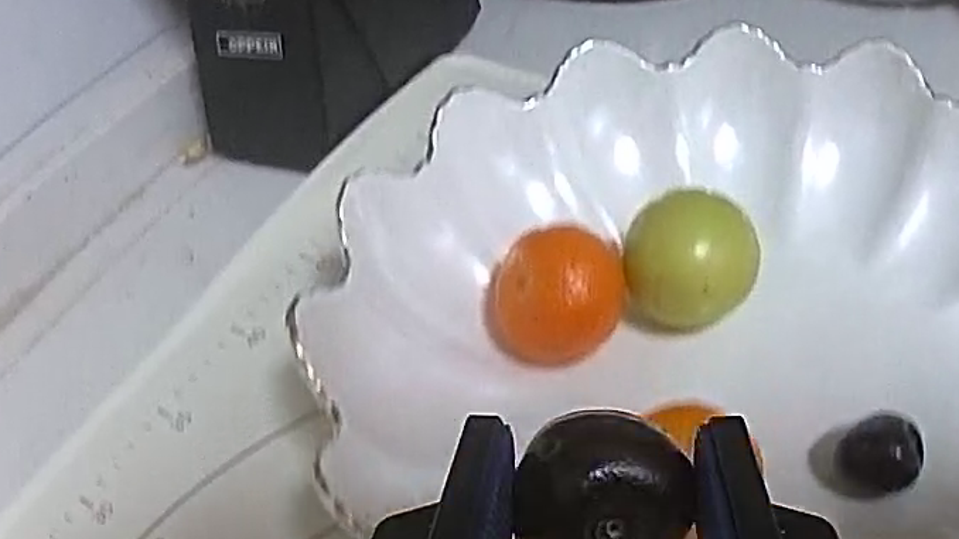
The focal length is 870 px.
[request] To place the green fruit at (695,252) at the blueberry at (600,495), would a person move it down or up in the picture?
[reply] Down.
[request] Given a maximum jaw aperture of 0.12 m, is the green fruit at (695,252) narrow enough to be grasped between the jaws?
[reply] Yes.
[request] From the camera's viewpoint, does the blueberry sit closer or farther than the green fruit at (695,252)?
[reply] Closer.
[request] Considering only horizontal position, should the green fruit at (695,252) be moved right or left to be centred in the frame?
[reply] Left.
